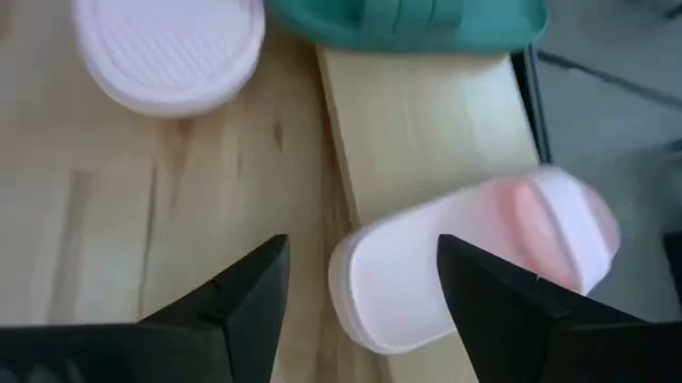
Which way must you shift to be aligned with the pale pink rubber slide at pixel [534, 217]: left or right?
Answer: Confirmed: right.
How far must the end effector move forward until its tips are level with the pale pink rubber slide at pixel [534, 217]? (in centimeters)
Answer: It's 10.7 centimeters.
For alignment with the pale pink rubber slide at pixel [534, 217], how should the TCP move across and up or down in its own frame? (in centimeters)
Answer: It's 11.5 centimeters right and 4.0 centimeters down.
